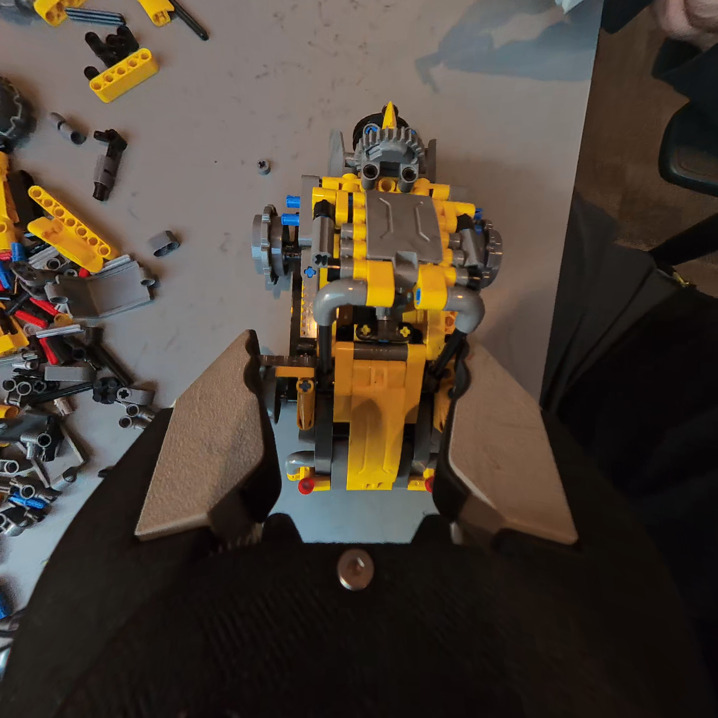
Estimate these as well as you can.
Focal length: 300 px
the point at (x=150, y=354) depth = 17.6 cm
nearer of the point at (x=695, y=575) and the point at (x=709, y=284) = the point at (x=695, y=575)
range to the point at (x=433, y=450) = 14.4 cm
